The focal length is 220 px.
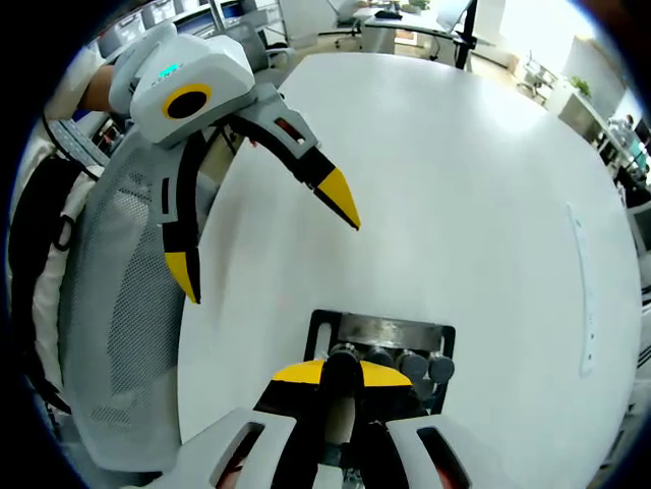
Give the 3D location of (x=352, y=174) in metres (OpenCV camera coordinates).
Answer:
(0.018, -0.101, 0.242)

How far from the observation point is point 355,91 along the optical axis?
1.000 feet

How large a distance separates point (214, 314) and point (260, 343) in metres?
0.07

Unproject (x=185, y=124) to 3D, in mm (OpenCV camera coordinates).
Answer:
(-91, -81, 86)

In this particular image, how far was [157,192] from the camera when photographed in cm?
11.0

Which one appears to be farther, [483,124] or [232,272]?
[483,124]

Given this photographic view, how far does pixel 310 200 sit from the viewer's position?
0.772ft

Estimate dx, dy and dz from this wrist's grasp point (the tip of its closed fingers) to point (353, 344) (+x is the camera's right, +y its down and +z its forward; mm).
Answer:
(8, -1, 21)

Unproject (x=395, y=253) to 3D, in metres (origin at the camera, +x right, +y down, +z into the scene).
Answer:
(0.058, -0.007, 0.210)

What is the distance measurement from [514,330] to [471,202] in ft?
0.53

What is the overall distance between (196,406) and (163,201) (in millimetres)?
229

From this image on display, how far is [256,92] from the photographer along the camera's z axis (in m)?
0.10

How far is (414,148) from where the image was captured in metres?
0.25

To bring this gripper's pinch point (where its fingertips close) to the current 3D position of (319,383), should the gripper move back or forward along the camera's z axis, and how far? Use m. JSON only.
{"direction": "back", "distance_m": 0.046}

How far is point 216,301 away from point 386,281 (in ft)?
0.60

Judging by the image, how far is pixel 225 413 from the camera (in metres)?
0.17

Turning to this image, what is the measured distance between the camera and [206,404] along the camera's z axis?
0.567ft

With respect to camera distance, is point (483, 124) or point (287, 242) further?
point (483, 124)

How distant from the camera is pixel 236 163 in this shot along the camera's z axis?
0.27 metres

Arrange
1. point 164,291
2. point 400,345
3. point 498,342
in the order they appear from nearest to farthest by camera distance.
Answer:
point 400,345 < point 498,342 < point 164,291

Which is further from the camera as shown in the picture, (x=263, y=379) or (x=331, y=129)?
(x=331, y=129)

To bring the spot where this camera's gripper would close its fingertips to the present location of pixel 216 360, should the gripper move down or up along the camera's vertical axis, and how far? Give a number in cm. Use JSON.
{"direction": "down", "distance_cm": 4.7}

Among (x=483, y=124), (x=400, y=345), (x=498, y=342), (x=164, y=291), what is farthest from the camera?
(x=483, y=124)

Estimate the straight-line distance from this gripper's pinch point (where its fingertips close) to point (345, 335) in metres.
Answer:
0.02

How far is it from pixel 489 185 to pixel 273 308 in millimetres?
309

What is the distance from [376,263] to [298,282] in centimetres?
7.9

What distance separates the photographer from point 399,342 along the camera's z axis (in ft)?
0.47
